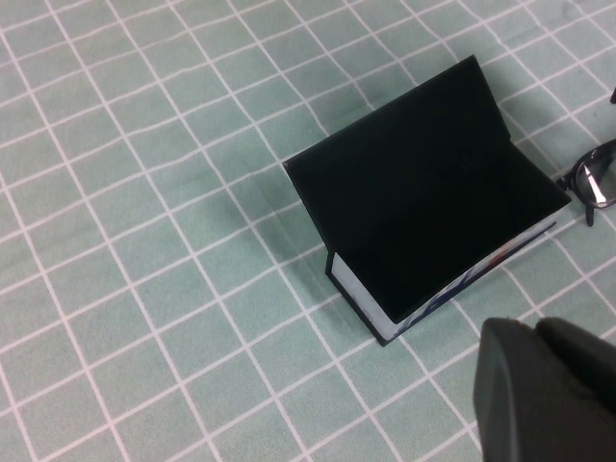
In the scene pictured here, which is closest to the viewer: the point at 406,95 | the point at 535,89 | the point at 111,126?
the point at 406,95

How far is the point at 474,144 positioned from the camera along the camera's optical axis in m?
0.420

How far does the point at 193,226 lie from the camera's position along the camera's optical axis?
42.9 cm

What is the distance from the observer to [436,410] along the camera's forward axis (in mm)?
376

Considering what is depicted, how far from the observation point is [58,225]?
42.4cm

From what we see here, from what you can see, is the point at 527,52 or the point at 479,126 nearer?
the point at 479,126

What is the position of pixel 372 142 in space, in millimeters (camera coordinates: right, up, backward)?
(45, 68, -391)

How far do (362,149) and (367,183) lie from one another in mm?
23

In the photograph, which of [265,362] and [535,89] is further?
[535,89]

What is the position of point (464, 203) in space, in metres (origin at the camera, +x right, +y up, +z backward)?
(0.111, 0.029, -0.410)

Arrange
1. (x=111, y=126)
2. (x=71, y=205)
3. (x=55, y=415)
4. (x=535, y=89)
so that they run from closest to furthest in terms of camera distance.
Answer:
(x=55, y=415), (x=71, y=205), (x=111, y=126), (x=535, y=89)

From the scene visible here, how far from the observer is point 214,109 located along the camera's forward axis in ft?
1.568

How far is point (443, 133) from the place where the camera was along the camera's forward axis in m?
0.411

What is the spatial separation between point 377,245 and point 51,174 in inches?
9.87

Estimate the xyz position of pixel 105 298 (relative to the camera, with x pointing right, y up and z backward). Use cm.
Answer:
(-13.6, -3.7, -40.1)

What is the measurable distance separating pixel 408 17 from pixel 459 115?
0.168 m

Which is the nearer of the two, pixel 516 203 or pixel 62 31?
pixel 516 203

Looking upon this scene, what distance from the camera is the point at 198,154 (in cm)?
45.7

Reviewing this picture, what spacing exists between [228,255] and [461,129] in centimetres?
18.9

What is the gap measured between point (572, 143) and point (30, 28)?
1.532 ft

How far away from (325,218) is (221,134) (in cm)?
13.8

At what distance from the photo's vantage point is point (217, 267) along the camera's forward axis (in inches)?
16.34

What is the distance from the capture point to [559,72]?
51.5 centimetres
